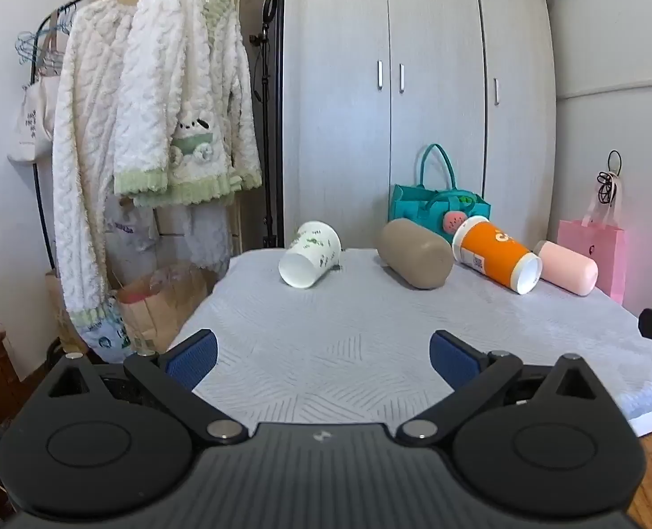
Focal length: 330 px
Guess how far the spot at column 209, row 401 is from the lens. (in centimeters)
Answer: 22.3cm.
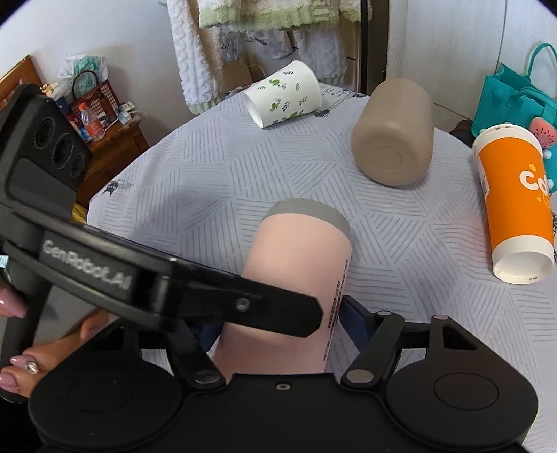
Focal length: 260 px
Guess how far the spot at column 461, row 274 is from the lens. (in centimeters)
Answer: 16.8cm.
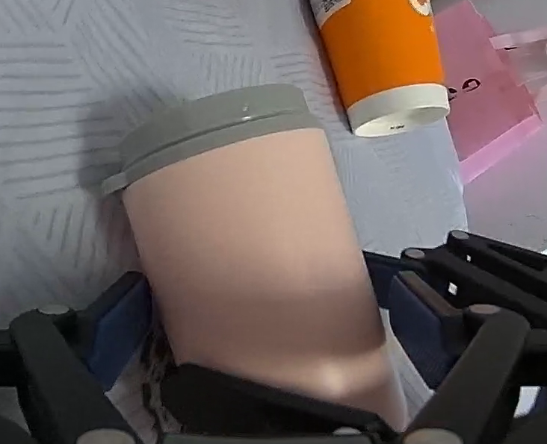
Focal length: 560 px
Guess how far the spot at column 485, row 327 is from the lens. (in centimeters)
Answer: 9.6cm.
